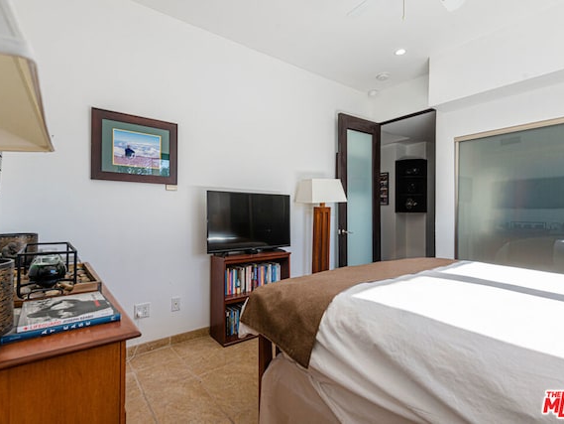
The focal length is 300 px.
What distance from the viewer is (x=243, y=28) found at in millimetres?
2702

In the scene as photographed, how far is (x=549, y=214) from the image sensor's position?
2703mm

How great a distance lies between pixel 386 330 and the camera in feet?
3.24

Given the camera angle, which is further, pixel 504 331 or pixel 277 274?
pixel 277 274

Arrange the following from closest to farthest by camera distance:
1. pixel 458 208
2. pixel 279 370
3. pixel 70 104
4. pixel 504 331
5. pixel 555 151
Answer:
pixel 504 331 < pixel 279 370 < pixel 70 104 < pixel 555 151 < pixel 458 208

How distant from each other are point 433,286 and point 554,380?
0.67 meters

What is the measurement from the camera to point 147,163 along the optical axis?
2.39 metres

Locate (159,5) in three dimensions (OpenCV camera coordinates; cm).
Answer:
(-100, -168, 237)

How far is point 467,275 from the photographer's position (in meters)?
1.61

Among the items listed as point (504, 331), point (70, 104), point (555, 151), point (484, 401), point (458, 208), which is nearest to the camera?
point (484, 401)

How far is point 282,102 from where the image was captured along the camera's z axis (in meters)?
3.30

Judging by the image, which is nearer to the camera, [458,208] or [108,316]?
[108,316]

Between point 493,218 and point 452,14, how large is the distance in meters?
1.92

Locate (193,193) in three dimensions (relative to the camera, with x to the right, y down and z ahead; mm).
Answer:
(-804, -170, 2650)

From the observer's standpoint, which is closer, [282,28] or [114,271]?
[114,271]

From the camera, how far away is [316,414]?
118 cm

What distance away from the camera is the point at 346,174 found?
3750 millimetres

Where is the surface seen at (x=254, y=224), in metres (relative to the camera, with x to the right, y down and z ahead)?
(-0.27, 0.12, 2.82)

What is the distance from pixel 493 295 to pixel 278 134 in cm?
251

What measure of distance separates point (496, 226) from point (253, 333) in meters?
2.79

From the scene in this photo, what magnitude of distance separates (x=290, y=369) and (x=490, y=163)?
2937 mm

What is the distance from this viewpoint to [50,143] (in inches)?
23.9

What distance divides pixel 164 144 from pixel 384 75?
274cm
